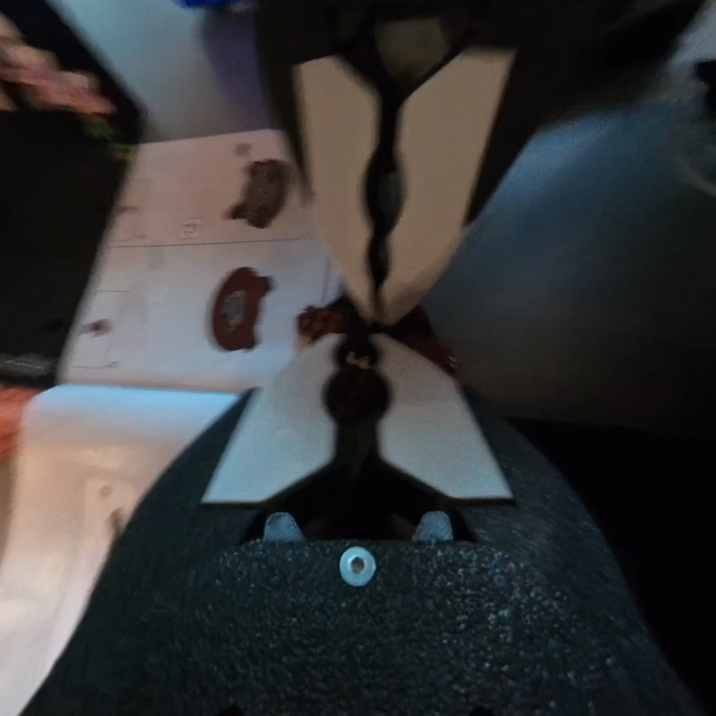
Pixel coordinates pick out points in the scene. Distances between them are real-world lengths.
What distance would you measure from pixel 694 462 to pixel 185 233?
0.30 metres

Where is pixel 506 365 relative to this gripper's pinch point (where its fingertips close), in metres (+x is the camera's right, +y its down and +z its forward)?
(0.074, 0.012, 0.006)

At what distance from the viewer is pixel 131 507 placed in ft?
0.54

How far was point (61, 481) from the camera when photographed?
0.17 meters

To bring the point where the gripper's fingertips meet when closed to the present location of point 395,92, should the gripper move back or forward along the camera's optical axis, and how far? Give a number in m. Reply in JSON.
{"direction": "back", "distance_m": 0.046}

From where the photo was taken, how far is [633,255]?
6.03 inches

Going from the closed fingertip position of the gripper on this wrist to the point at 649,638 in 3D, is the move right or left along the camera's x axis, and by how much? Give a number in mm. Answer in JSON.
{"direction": "right", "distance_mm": 43}

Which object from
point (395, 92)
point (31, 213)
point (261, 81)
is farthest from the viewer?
point (261, 81)

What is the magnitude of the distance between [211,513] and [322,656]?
3.4 centimetres

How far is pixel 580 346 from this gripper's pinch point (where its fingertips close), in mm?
108

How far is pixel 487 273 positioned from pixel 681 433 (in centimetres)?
11.0

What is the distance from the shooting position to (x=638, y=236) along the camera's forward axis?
155mm

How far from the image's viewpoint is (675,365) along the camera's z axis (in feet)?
0.45

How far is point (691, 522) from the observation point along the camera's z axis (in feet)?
0.37

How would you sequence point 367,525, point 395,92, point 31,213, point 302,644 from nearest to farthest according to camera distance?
point 302,644, point 395,92, point 367,525, point 31,213

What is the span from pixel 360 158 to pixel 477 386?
0.11 m

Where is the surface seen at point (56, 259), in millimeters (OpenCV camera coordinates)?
(-188, -61, 187)

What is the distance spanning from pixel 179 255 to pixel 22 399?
0.403 ft

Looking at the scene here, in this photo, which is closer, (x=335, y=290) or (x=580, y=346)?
(x=580, y=346)

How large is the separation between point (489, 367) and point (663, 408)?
73 millimetres

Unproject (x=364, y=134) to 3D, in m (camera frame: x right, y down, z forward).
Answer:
(0.002, -0.072, 0.097)

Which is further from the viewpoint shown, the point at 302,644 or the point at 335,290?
the point at 335,290

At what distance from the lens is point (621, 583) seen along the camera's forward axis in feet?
0.17

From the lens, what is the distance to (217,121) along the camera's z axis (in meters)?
0.24

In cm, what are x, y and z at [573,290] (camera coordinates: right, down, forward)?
(11.0, -3.4, 15.4)

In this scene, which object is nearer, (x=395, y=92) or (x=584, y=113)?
(x=395, y=92)

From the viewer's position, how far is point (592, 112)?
17.9 cm
